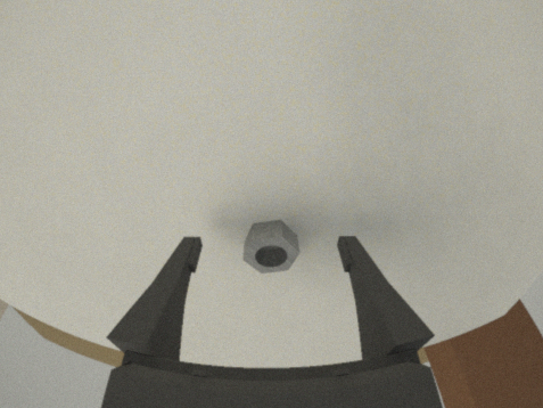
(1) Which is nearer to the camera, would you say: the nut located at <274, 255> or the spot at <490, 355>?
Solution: The nut located at <274, 255> is nearer the lens.
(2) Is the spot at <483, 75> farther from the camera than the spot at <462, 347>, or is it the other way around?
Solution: I think the spot at <462, 347>.
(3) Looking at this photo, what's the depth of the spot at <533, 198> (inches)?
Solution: Approximately 5.3 in.
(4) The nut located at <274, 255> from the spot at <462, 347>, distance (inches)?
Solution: Just about 52.8 in.
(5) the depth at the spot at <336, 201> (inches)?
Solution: The spot at <336, 201> sits about 4.9 in away.
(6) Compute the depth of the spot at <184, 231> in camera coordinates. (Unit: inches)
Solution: Its depth is about 5.2 in.
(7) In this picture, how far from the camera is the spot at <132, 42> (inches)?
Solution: Somewhere near 3.0 in.
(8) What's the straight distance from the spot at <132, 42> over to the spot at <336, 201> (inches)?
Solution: Somewhere around 4.7 in.
